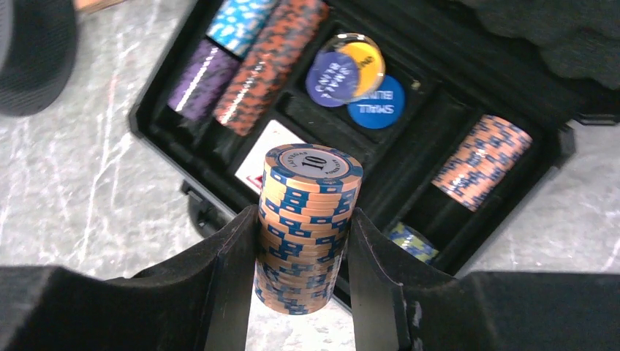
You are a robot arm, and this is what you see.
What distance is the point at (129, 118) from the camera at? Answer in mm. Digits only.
301
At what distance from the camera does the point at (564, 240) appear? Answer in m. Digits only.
0.269
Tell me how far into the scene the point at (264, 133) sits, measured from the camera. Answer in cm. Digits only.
29.6
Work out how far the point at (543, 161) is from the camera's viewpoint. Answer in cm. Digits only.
23.1
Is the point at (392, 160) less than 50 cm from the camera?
Yes.
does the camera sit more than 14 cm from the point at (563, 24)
Yes.
